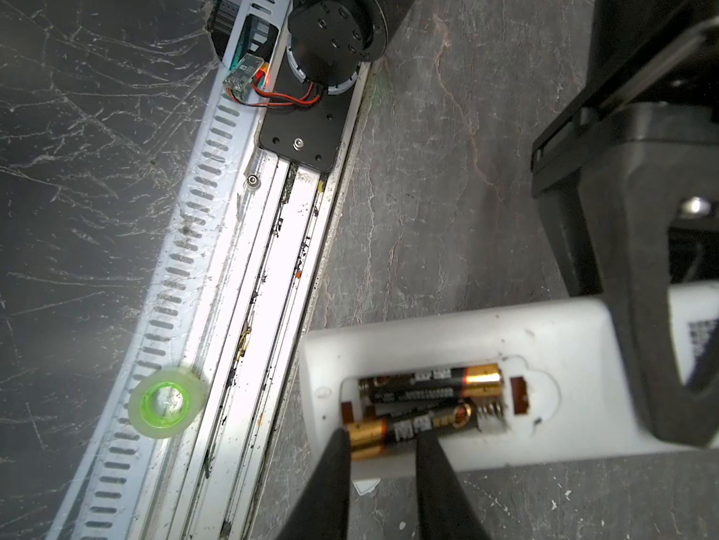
[request] Along the image's horizontal axis, which side of the jaws does the remote control near x=491, y=337 fall on?
[a] left
[b] right
[reply] b
[request] Would moving right or moving left take the gripper toward the batteries near x=434, y=381?
[a] left
[b] right
[reply] b
